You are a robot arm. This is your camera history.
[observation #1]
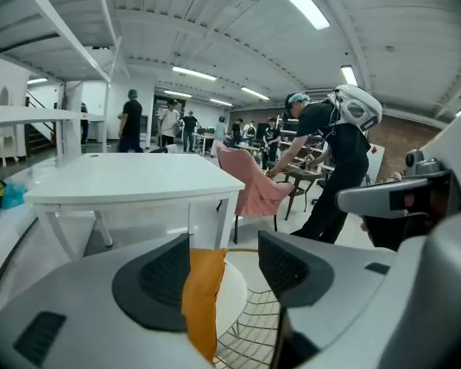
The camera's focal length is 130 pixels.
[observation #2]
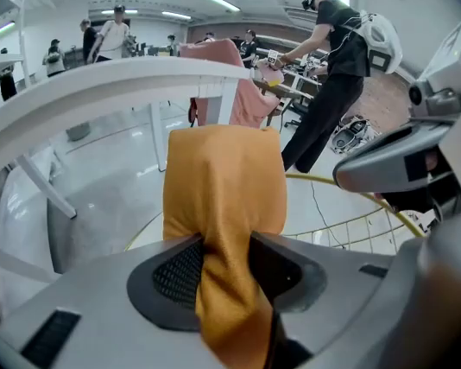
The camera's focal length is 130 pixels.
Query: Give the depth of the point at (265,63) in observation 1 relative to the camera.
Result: 2.16 metres
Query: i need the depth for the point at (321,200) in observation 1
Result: 0.95 metres
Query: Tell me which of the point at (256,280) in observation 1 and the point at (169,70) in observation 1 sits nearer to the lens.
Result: The point at (256,280) in observation 1
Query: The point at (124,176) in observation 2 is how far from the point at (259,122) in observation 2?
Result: 1.16 metres
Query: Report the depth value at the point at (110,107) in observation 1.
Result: 2.86 metres
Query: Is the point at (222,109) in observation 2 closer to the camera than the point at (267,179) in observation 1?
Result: Yes
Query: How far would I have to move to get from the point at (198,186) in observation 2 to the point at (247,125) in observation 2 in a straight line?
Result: 0.96 metres
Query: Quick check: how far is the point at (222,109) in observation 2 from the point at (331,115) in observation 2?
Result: 0.94 metres
